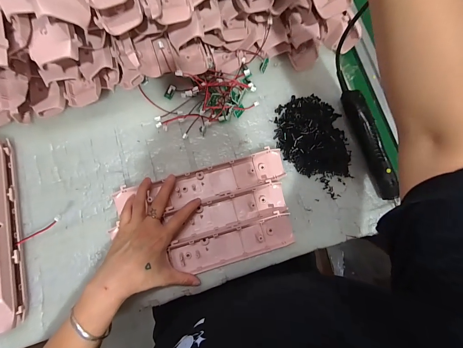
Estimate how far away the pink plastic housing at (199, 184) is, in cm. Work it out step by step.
Edge pixels: (116, 208), (282, 162)
Real span ≈ 28.1 cm
Span in pixels = √((282 − 116)² + (208 − 162)²) = 172 px
Focal length ≈ 260 px
Depth = focal length × real span / span in pixels = 260 × 28.1 / 172 = 42.5 cm
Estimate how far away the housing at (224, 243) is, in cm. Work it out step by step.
Edge pixels: (171, 264), (292, 227)
Real span ≈ 19.6 cm
Span in pixels = √((292 − 171)² + (264 − 227)²) = 127 px
Depth = focal length × real span / span in pixels = 260 × 19.6 / 127 = 40.1 cm
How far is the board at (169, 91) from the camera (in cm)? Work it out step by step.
Edge pixels: (174, 85), (166, 98)
Real span ≈ 2.7 cm
Span in pixels = √((174 − 166)² + (98 − 85)²) = 15 px
Depth = focal length × real span / span in pixels = 260 × 2.7 / 15 = 46.8 cm
